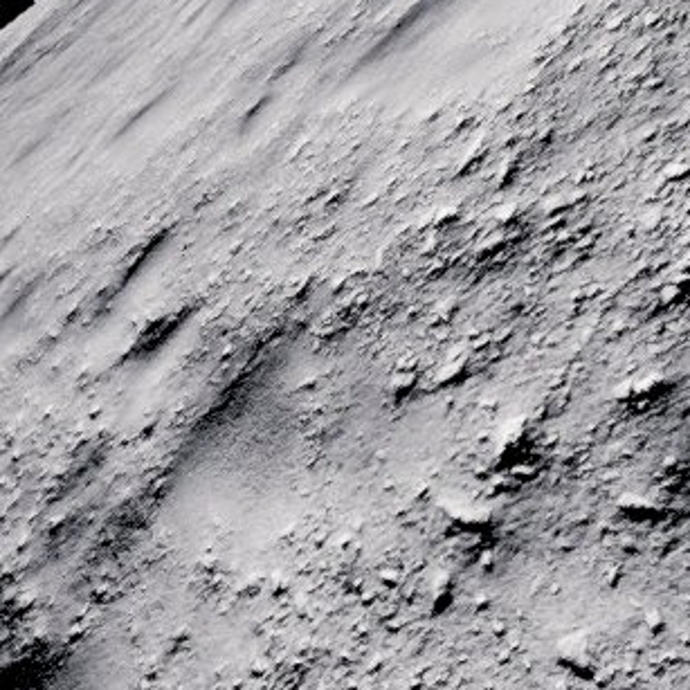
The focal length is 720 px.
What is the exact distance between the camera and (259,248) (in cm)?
398

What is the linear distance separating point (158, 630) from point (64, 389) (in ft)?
7.62

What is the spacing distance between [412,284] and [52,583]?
93.4 inches

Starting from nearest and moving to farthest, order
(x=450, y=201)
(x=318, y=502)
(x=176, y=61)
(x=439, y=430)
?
(x=439, y=430) → (x=318, y=502) → (x=450, y=201) → (x=176, y=61)

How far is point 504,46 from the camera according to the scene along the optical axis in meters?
3.33

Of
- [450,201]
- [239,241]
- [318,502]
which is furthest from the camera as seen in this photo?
[239,241]

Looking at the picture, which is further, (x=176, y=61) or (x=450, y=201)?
(x=176, y=61)

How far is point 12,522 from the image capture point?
4212 millimetres

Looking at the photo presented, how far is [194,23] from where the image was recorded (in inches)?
323

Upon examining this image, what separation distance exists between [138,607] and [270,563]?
30.4 inches

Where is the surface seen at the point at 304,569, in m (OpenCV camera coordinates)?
(-0.16, 0.74, 2.55)

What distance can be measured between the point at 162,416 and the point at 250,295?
0.78 metres

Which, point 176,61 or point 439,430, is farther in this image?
point 176,61

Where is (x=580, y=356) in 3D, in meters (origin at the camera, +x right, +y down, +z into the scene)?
(0.65, 0.02, 2.25)

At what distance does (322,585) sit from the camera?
2.47 m

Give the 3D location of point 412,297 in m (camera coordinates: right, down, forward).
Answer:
(0.24, -0.20, 2.86)

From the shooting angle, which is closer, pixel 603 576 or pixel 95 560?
pixel 603 576

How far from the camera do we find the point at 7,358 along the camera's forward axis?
579 cm

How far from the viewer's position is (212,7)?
801 cm

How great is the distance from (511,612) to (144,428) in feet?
7.55

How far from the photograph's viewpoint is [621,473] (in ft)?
6.61

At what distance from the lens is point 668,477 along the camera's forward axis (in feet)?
6.35

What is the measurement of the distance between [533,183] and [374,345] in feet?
2.73
